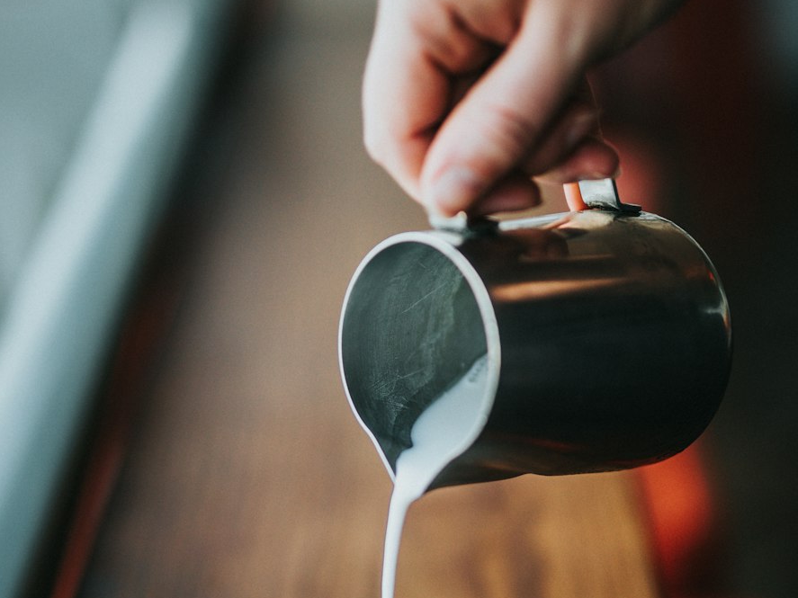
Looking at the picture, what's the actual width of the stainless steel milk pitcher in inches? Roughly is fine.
The physical width of the stainless steel milk pitcher comes out to 3 inches.
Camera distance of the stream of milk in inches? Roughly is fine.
The estimated depth of the stream of milk from the camera is 18 inches.
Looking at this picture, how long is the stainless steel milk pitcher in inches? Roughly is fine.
The estimate for the length of the stainless steel milk pitcher is 4 inches.
